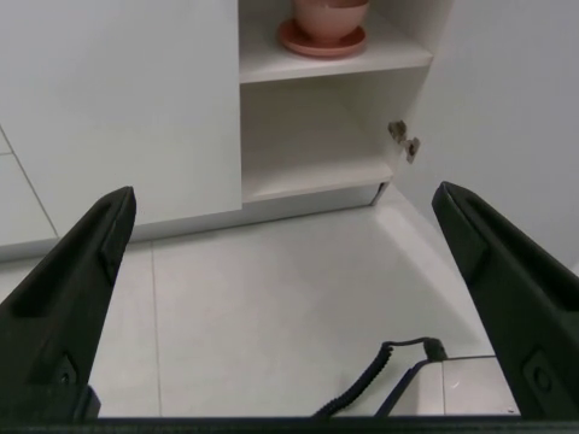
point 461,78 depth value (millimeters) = 696
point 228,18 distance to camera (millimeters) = 577
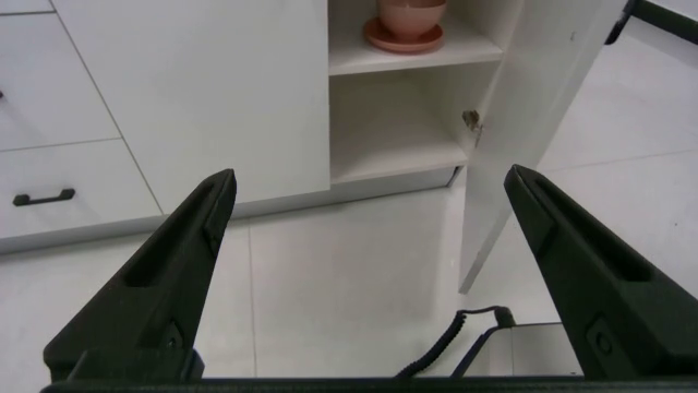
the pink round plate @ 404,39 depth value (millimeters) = 711
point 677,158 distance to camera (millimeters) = 1206
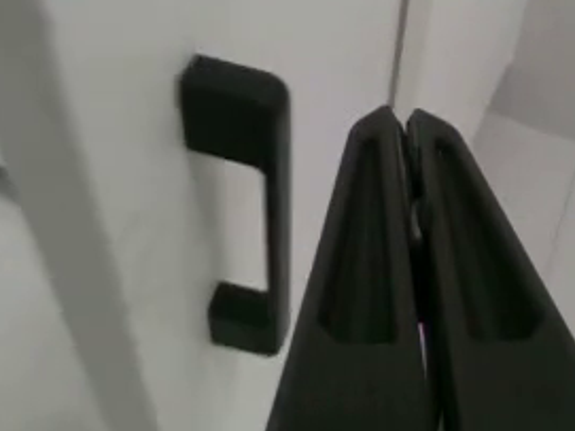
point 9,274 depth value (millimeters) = 921
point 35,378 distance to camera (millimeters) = 828
